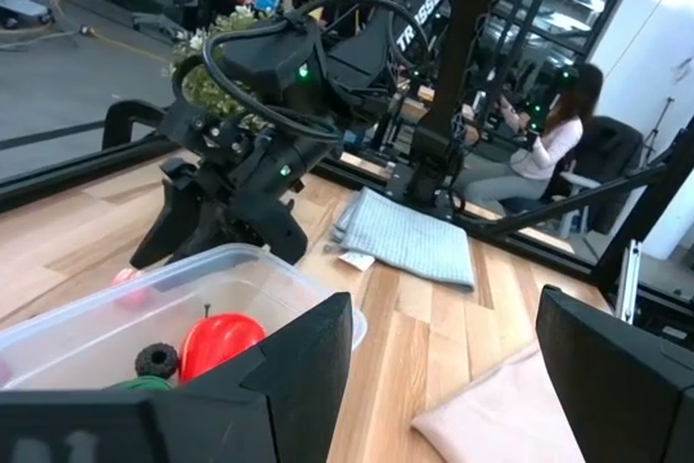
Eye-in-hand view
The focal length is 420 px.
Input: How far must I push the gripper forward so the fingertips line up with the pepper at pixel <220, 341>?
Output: 0.117 meters
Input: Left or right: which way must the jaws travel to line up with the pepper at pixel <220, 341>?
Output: left
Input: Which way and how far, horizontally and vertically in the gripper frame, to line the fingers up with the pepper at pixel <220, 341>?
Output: left: 0.122 meters, down: 0.091 meters
